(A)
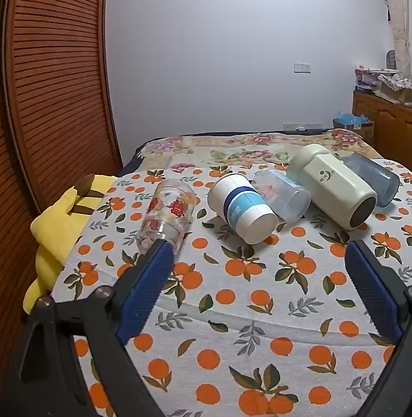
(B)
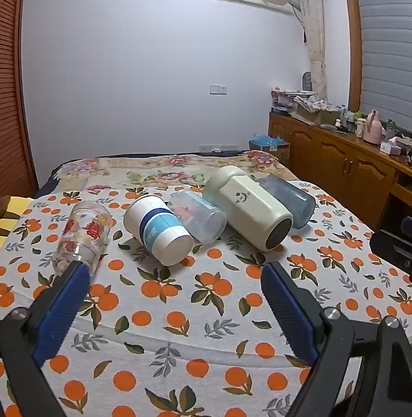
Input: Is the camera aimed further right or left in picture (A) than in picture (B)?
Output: left
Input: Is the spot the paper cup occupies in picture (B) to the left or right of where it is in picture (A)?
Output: left
